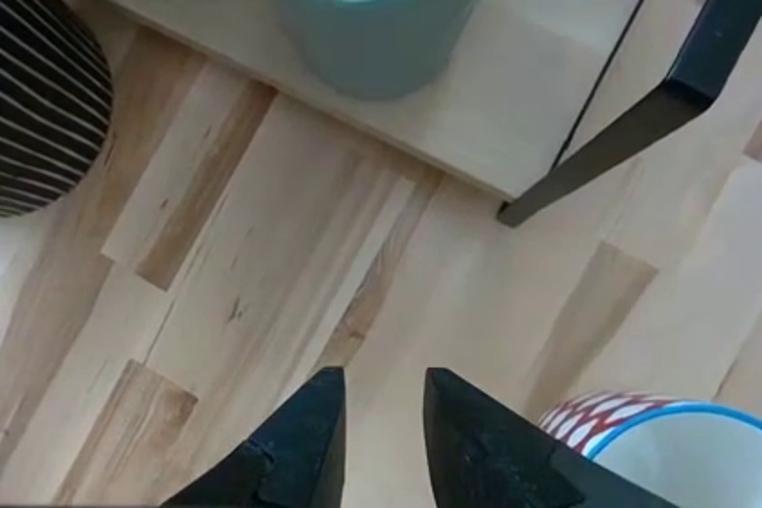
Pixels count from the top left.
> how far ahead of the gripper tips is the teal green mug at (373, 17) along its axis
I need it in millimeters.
101 mm
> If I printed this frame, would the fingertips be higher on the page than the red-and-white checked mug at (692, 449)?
yes
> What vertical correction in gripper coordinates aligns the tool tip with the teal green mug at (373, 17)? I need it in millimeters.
74 mm up
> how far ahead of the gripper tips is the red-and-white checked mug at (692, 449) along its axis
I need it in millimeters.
62 mm
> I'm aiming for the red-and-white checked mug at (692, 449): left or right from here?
right
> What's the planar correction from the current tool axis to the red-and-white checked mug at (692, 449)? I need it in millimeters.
104 mm right; 56 mm down
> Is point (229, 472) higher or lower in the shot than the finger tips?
lower
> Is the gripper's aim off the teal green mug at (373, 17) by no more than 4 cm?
no
